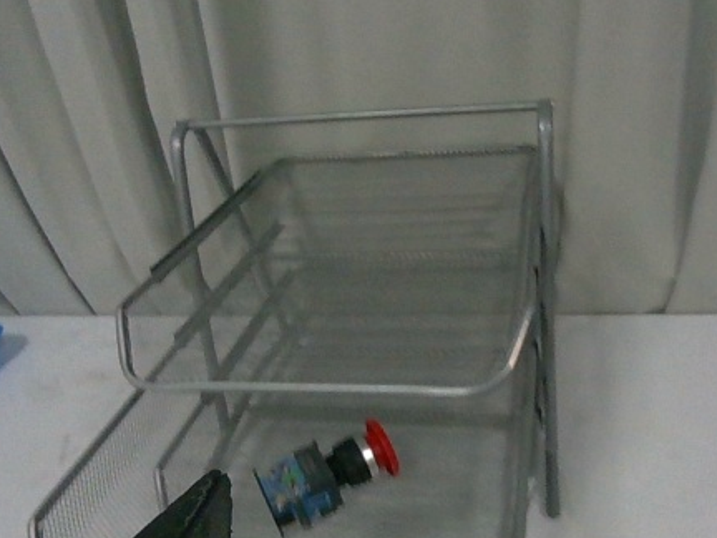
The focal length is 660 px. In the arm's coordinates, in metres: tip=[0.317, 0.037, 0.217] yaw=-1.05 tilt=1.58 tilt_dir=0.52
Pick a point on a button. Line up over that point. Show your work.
Button: pixel (326, 474)
Spot straight below the gripper: below the picture
Gap right in the picture: about -0.079 m
Gap up in the picture: about 0.212 m
Picture right, in the arm's axes = (cos(yaw), sin(yaw)) = (cos(-1.05), sin(-1.05)) = (0.498, -0.867)
Picture up, in the arm's axes = (-sin(yaw), cos(yaw)) = (0.867, 0.498)
Move = gap right * picture right + gap up * picture up = -0.079 * (0.498, -0.867) + 0.212 * (0.867, 0.498) = (0.144, 0.174) m
Target = tip + move = (0.317, 0.037) + (0.144, 0.174) = (0.461, 0.211) m
Distance to move = sqrt(0.144^2 + 0.174^2) = 0.226 m
Lined up already (within 0.02 m)? 0.226 >= 0.02, so no
